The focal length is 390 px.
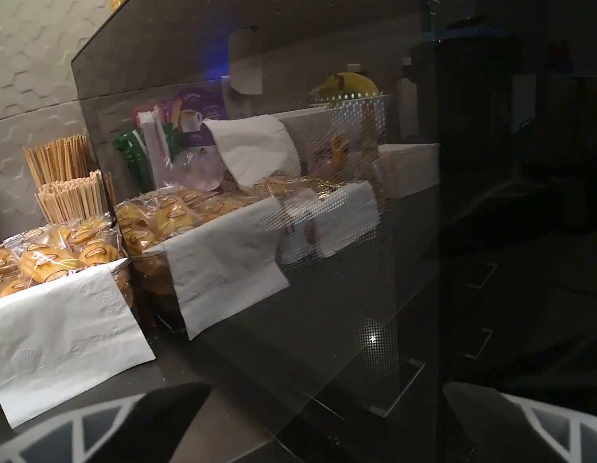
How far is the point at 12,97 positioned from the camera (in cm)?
61.8

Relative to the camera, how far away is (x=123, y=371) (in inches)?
15.56

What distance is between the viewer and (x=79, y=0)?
0.641m

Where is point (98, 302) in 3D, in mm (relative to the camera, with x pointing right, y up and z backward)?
(-196, -67, -371)

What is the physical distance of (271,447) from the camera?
28.5 cm

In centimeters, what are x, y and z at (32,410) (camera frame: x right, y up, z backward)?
(-26.6, -17.0, -34.4)

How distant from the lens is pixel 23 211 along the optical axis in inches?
26.12

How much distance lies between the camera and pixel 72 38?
2.131 ft

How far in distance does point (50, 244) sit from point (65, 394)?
0.574ft

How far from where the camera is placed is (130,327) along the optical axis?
389mm

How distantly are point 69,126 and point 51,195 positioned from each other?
0.668 ft

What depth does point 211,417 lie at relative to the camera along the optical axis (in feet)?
1.035

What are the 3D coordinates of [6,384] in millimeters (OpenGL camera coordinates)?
(-290, -143, -342)

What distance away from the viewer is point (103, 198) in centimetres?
57.2
